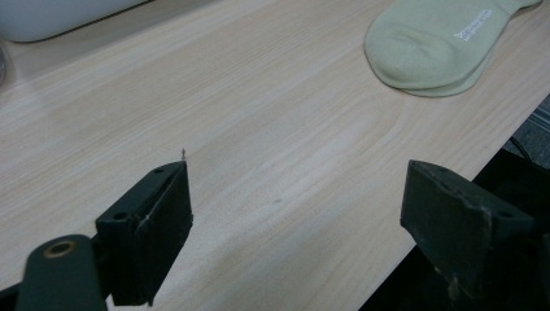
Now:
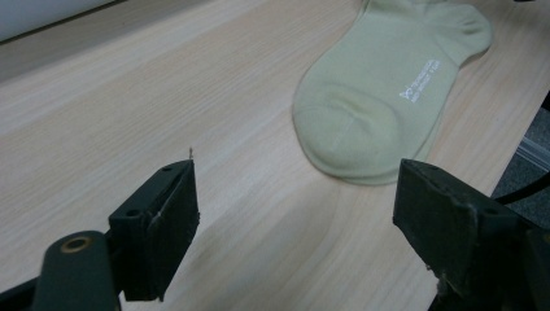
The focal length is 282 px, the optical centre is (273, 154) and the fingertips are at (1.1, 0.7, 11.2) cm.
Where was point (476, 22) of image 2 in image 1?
out of view
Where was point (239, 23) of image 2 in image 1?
out of view
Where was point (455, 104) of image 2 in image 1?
[506, 43]
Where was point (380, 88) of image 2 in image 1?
[437, 30]
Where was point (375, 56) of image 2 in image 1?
[432, 7]
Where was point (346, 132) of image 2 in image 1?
[410, 54]
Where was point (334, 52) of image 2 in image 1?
[397, 4]
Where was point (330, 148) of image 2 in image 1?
[396, 65]
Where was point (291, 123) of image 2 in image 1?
[362, 55]
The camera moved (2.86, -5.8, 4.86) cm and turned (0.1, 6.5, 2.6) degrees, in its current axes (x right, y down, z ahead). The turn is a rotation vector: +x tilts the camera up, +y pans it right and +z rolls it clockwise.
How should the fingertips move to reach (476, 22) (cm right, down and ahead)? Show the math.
Match in image 1: out of view, so can't triangulate
Depth ~ 22.0 cm
Right of the camera ~ 16.1 cm
Down from the camera ~ -10.5 cm
From the fingertips = (right, down, depth) - fingertips = (16.1, -10.5, 22.0) - (1.1, 0.7, 11.2) = (15.0, -11.2, 10.8) cm
Would closing now pinch that exact spot? no
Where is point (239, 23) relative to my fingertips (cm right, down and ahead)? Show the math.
Match in image 1: out of view, so can't triangulate
Depth ~ 19.6 cm
Right of the camera = (x - centre x) * depth / focal length = (239 - 273) * 19.6 / 282 = -2.4 cm
Down from the camera = (y - centre y) * depth / focal length = (23 - 154) * 19.6 / 282 = -9.1 cm
From the fingertips = (right, down, depth) - fingertips = (-2.4, -9.1, 19.6) - (1.1, 0.7, 11.2) = (-3.5, -9.8, 8.4) cm
Would closing now pinch that exact spot? no
